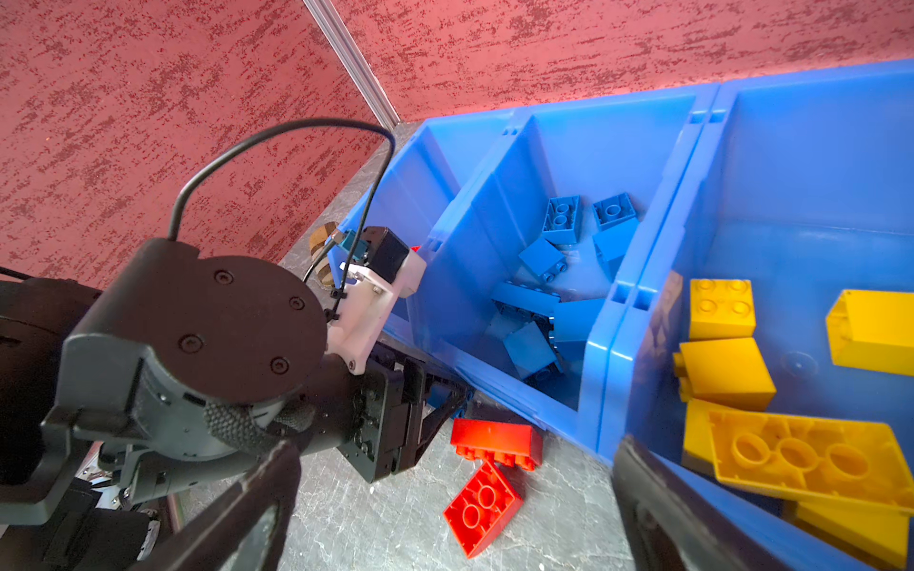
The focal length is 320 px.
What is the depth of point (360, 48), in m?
0.70
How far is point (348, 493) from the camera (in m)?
0.30
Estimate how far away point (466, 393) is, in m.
0.27
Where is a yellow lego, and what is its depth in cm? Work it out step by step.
Position in the image: (721, 298)
Edge pixels: (722, 280), (722, 338)
Apparent size = 338 - 280 = 58 px
Real size ≈ 3.6 cm
Distance = focal length · real size / apparent size = 320 · 3.6 / 58 = 19.9 cm
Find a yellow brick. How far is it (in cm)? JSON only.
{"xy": [725, 369], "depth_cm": 19.4}
